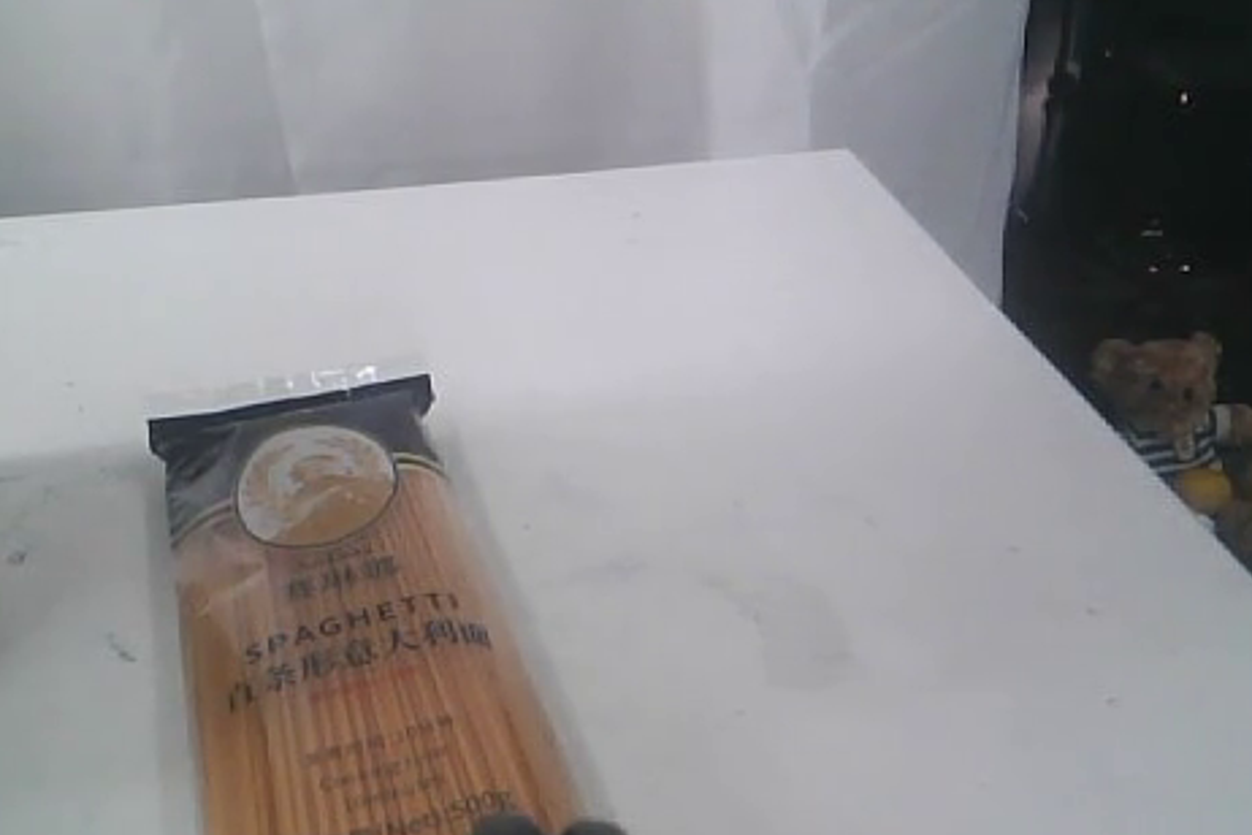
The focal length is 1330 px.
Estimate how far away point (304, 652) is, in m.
0.35
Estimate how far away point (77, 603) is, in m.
0.42
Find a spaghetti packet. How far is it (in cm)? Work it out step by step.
Position in the image: (367, 714)
Edge pixels: (198, 766), (548, 726)
Size in pixels = sqrt((548 - 198)**2 + (766 - 726)**2) = 352 px
Actual size ~ 8.9 cm
Distance = focal length * actual size / size in pixels = 1330 * 8.9 / 352 = 33.6 cm
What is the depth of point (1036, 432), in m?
0.48
